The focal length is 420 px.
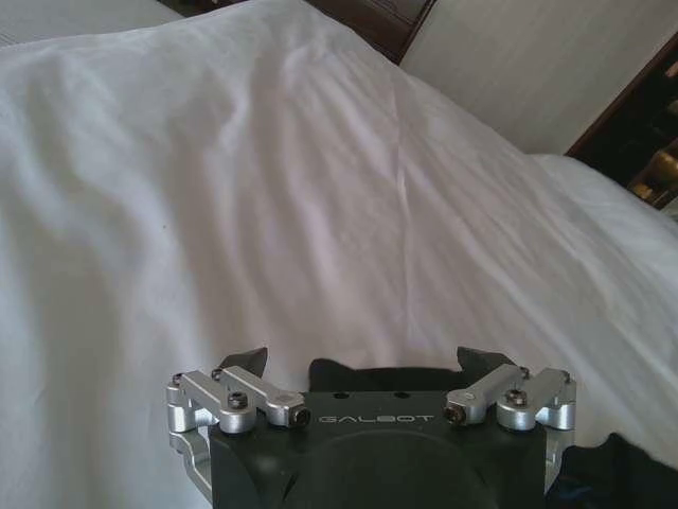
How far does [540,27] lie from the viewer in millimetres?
2856

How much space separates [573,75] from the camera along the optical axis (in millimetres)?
3002

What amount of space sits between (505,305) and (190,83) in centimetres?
40.2

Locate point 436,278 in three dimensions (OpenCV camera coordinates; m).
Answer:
(0.089, 0.017, 0.386)

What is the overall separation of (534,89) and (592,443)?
130.48 inches

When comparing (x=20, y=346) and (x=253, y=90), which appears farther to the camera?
(x=253, y=90)

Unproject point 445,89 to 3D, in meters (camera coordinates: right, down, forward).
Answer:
(0.784, -1.274, 3.110)

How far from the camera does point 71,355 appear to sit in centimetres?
17.4

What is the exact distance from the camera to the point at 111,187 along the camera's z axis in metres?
0.259

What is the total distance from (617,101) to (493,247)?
329.5 centimetres

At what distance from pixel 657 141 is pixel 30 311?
3.682 metres

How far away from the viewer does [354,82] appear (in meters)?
0.763

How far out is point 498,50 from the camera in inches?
116.31

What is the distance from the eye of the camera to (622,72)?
2.961 metres

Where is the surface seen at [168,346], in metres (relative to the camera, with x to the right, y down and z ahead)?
(-0.084, 0.042, 0.203)

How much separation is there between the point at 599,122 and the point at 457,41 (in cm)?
123.6

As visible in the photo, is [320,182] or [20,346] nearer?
[20,346]

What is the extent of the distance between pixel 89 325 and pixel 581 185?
1.372 m

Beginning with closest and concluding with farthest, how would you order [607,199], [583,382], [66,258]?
[66,258] → [583,382] → [607,199]

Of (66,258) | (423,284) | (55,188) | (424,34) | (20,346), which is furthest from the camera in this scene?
(424,34)

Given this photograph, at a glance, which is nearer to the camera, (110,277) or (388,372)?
(110,277)

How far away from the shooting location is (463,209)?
57.6 cm

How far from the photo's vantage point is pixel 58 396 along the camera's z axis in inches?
6.30
